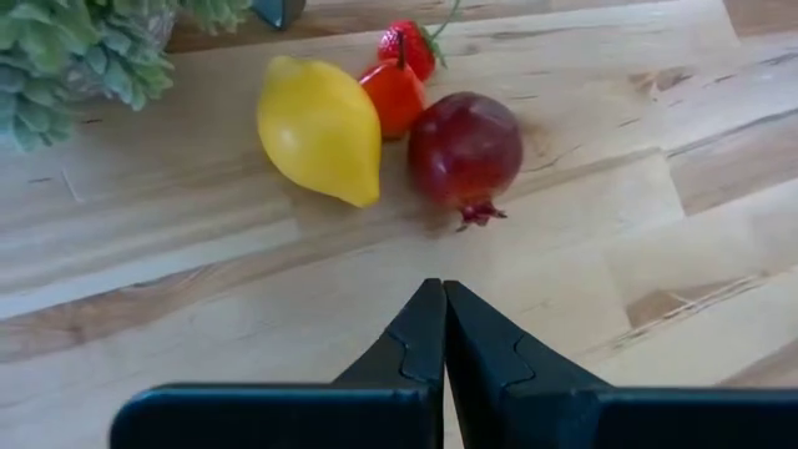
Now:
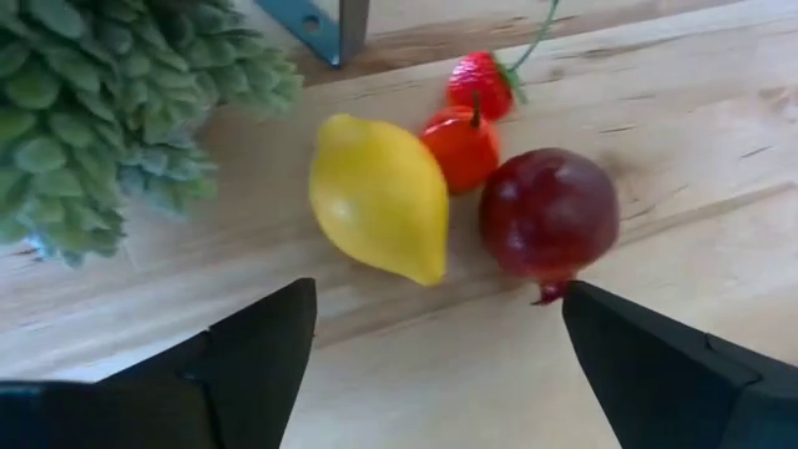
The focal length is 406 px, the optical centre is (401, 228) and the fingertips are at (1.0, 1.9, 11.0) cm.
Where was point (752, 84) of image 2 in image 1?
[623, 69]
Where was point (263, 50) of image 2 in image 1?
out of view
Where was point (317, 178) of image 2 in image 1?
[265, 112]
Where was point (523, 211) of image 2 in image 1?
[443, 140]
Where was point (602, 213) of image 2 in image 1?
[508, 142]
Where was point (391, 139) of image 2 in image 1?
[329, 75]
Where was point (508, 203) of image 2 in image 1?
[430, 136]
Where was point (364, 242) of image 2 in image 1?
[306, 166]
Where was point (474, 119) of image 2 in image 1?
[400, 62]
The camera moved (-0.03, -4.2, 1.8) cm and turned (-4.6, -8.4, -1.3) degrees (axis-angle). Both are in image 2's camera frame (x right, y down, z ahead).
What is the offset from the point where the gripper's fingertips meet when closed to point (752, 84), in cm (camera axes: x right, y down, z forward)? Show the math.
In image 1: (623, 69)
Lens distortion: small
Corrected for the turn = (623, 69) rotated by (4.6, 8.4, 1.3) degrees = (723, 18)
Parallax in y = 18 - 84 = -66 px
Pixels from centre = 18 - 228 = -210 px
Depth = (focal length * move down - pixels from centre * move ahead) / parallax = (406 * (-4.2) - (-210) * 1.8) / (-66) = (-1705.2 - (-378)) / (-66) = -1327.2 / (-66) = 20.1 cm
Right of the camera ~ 17.6 cm
Down from the camera ~ -7.3 cm
From the fingertips = (right, down, depth) - fingertips = (17.6, -7.3, 20.1) - (1.0, 1.9, 11.0) = (16.6, -9.2, 9.1) cm
Between the fingers? no
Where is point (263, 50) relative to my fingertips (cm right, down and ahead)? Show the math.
In image 1: out of view, so can't triangulate
Depth by eye ~ 9.8 cm
Right of the camera = (x - centre x) * depth / focal length = (263 - 401) * 9.8 / 406 = -3.3 cm
Down from the camera = (y - centre y) * depth / focal length = (50 - 228) * 9.8 / 406 = -4.3 cm
From the fingertips = (right, down, depth) - fingertips = (-3.3, -4.3, 9.8) - (1.0, 1.9, 11.0) = (-4.3, -6.2, -1.2) cm
Between the fingers? no
